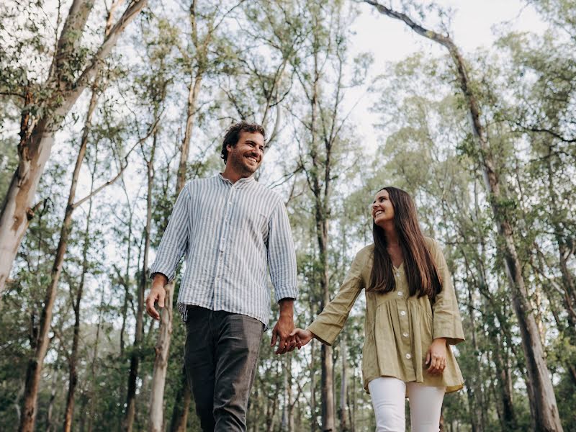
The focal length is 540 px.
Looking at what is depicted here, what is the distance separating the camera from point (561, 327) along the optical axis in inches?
763

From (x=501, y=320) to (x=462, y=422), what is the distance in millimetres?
16682

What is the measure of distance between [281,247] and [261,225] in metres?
0.18

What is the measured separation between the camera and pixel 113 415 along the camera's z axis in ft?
87.6

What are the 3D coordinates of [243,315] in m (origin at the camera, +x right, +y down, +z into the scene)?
(-0.23, 0.52, 2.80)

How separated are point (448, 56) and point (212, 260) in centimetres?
1488

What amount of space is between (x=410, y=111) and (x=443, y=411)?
1387 centimetres

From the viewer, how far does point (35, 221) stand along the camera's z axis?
1887 cm

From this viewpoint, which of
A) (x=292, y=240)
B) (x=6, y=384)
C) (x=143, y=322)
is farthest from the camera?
(x=6, y=384)

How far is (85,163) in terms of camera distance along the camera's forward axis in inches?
728

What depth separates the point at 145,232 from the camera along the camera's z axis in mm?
18196

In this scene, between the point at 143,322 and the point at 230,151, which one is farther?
the point at 143,322

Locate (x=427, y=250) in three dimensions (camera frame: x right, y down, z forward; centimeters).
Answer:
(85, 21, 330)

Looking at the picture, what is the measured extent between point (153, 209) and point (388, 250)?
14.9 metres

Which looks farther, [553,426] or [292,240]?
[553,426]

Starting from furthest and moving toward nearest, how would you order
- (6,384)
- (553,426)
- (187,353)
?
1. (6,384)
2. (553,426)
3. (187,353)

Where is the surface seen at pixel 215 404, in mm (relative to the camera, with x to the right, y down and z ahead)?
(-346, 901, 2568)

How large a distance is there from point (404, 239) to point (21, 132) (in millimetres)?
7318

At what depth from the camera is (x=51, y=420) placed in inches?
1450

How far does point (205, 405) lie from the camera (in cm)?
267

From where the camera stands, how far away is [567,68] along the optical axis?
619 inches

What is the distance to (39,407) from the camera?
41.4m

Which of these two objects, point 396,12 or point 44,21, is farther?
point 396,12
